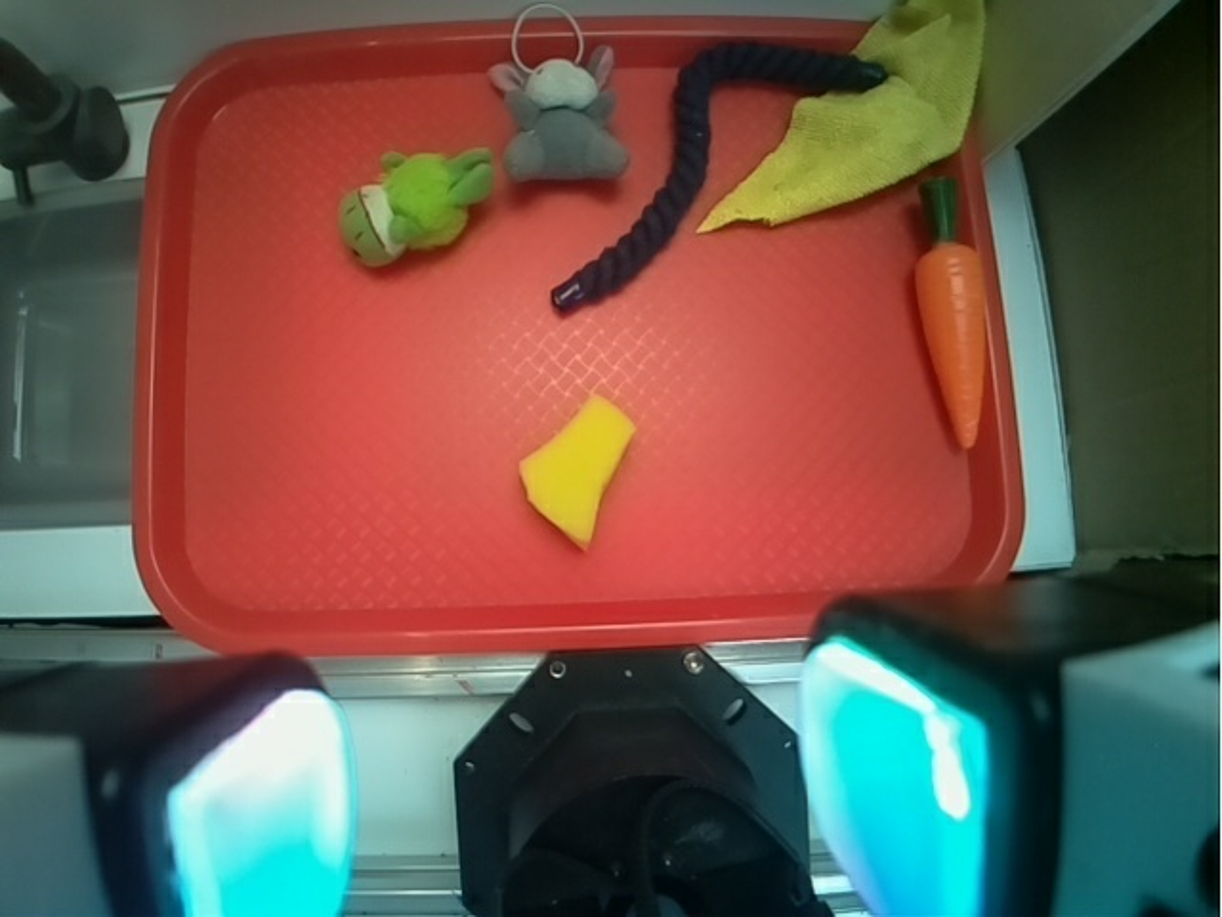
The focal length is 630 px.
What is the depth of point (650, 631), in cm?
27.3
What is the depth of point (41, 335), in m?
0.30
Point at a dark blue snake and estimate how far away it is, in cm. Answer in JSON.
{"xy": [690, 157], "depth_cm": 29.3}
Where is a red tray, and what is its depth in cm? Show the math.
Position in the image: (193, 556)
Opposite edges: (139, 349), (1001, 318)
Size in the image = sqrt((1001 - 139)^2 + (349 - 318)^2) = 863 px
True size: about 40.5 cm
Distance = focal length * true size / size in the image = 630 * 40.5 / 863 = 29.6 cm
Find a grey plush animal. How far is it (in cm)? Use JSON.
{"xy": [564, 119], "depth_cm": 27.5}
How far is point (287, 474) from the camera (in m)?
0.29
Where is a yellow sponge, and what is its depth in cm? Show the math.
Position in the image: (575, 470)
Opposite edges: (542, 516), (634, 424)
Size in the image = sqrt((634 - 542)^2 + (516 - 424)^2) = 130 px
True size: about 5.4 cm
Distance = focal length * true size / size in the image = 630 * 5.4 / 130 = 26.2 cm
